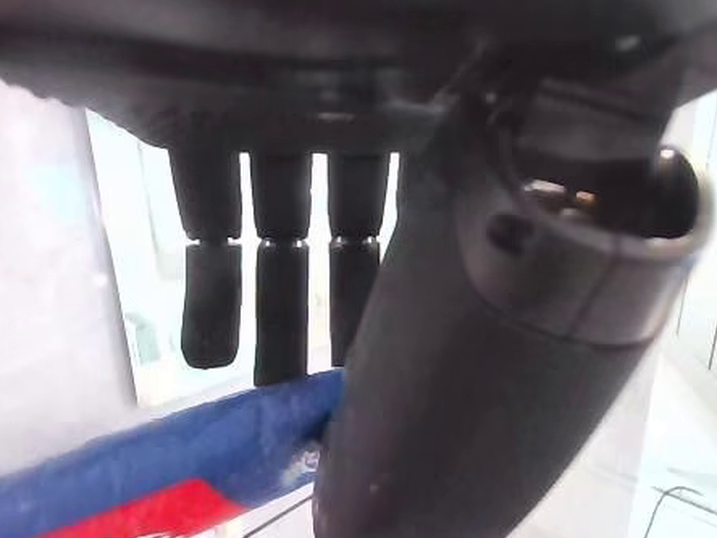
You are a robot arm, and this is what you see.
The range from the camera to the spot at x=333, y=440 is 89 mm.
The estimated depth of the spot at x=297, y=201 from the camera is 139 mm.
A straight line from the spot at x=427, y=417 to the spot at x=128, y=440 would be 92 mm long.
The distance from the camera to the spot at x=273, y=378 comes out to 144 mm.
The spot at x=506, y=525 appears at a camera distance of 68 mm.
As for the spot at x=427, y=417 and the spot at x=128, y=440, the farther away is the spot at x=128, y=440.
